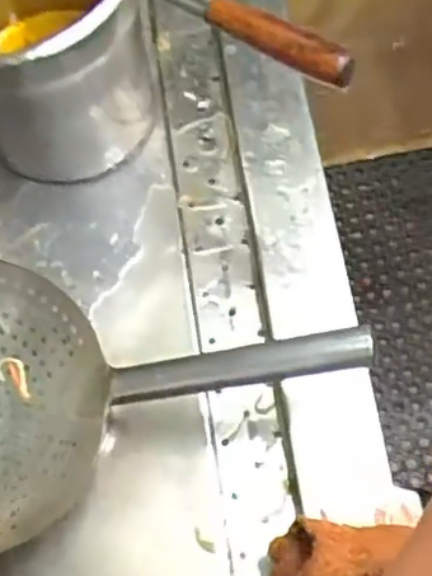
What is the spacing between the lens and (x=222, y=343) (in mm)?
750

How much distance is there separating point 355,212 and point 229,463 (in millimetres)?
1092

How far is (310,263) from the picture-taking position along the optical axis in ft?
2.45

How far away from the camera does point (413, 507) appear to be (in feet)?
2.04

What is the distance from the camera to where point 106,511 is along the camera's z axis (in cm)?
68.4

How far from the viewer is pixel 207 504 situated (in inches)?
26.56

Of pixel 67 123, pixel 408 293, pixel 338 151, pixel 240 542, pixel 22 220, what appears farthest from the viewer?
pixel 338 151

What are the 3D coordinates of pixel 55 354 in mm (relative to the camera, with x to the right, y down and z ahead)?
(-147, 62, 711)

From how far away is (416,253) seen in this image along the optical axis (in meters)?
1.64

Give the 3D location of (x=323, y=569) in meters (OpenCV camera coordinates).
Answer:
(0.076, 0.198, 0.517)

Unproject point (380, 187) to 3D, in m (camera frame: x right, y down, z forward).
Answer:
(0.370, -0.222, 1.724)

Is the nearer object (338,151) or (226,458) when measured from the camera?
(226,458)

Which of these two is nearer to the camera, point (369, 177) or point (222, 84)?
point (222, 84)

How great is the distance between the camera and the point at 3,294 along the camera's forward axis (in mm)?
716

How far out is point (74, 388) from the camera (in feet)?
2.29

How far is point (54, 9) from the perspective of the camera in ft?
2.83

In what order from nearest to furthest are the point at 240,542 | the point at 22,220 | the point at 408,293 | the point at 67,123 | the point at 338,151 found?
1. the point at 240,542
2. the point at 67,123
3. the point at 22,220
4. the point at 408,293
5. the point at 338,151

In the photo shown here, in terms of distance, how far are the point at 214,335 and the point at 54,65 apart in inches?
10.95

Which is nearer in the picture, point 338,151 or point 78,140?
point 78,140

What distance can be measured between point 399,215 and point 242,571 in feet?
3.86

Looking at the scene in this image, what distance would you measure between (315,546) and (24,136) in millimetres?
472

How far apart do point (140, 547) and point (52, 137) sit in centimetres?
39.0

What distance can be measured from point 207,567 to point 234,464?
0.10 m
